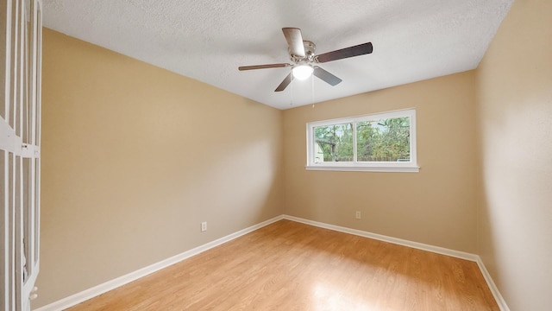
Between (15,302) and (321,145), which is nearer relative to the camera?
(15,302)

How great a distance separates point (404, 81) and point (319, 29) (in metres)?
1.73

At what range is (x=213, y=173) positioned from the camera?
2818 mm

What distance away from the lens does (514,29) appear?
1.36m

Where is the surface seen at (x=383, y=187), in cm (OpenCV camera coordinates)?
(158, 46, 294)

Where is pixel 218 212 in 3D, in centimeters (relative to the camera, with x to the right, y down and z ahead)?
(-83, 81, 287)

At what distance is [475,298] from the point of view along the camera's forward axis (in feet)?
5.70

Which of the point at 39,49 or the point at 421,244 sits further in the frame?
the point at 421,244

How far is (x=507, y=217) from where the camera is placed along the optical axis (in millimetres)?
1565

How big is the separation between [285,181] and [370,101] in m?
2.12

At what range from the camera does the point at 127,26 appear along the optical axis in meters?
1.61

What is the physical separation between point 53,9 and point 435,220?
4.24m

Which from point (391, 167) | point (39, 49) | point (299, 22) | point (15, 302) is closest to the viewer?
point (15, 302)

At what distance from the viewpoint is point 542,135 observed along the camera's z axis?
1.11m

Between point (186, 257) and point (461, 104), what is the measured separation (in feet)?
12.6

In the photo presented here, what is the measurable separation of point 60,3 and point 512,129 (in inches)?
130

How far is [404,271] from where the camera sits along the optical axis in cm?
215

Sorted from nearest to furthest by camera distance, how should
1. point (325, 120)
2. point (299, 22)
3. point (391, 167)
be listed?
1. point (299, 22)
2. point (391, 167)
3. point (325, 120)

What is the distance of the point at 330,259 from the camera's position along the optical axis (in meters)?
2.43

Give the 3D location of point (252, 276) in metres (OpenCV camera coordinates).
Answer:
(-0.25, 1.27, 2.10)

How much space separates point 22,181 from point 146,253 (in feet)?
5.46

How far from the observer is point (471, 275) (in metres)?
2.05

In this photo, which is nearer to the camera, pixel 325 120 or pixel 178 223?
pixel 178 223
